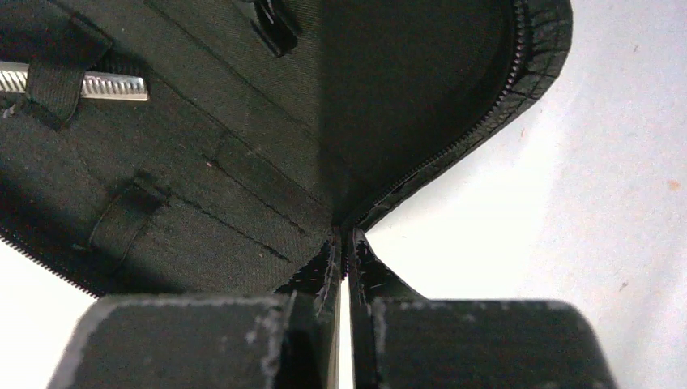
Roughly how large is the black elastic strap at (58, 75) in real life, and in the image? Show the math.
Actual size ≈ 4.1 cm
Edge pixels: (35, 117), (87, 24)
Size in pixels = sqrt((87 - 35)^2 + (117 - 24)^2) = 107 px
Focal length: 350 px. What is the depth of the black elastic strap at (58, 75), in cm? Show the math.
Depth = focal length * actual size / size in pixels = 350 * 4.1 / 107 = 13.4 cm
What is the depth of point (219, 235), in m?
0.154
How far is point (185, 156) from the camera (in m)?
0.142
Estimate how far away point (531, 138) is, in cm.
14.3
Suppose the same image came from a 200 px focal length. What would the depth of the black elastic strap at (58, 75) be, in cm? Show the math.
Depth = focal length * actual size / size in pixels = 200 * 4.1 / 107 = 7.7 cm
